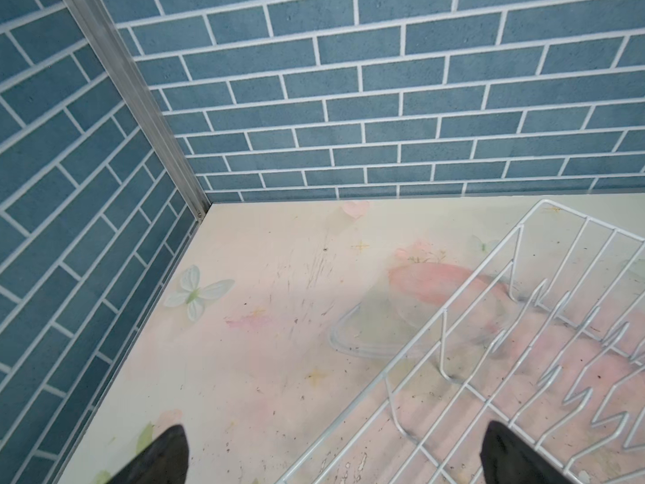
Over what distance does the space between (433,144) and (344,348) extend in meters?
0.362

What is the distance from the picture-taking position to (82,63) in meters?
0.467

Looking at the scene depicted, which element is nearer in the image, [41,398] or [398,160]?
[41,398]

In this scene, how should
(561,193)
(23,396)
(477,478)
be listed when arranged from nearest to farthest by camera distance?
(477,478) → (23,396) → (561,193)

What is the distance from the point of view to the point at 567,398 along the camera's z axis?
301 mm

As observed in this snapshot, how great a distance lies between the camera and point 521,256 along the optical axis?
0.442 meters

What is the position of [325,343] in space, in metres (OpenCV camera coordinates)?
(0.004, 0.132, 0.405)

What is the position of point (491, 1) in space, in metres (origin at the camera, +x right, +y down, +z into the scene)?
(0.214, -0.281, 0.390)

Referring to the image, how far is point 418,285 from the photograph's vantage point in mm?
440

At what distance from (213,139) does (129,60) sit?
15.8 cm

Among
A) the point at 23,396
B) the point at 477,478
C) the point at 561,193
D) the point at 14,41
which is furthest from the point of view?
the point at 561,193

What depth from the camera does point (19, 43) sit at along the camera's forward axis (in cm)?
39.3

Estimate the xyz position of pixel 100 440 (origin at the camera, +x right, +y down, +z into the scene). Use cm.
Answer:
(-27.9, 23.4, 37.1)

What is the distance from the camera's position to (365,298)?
0.442m

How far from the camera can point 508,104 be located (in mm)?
465

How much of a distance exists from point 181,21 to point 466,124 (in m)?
0.461

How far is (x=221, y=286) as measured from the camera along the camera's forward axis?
0.504 m

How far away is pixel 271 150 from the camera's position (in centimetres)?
59.1

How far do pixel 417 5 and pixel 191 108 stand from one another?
15.53 inches

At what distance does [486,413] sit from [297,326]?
0.255m

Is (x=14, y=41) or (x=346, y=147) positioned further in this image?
(x=346, y=147)

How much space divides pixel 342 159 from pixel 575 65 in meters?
0.360
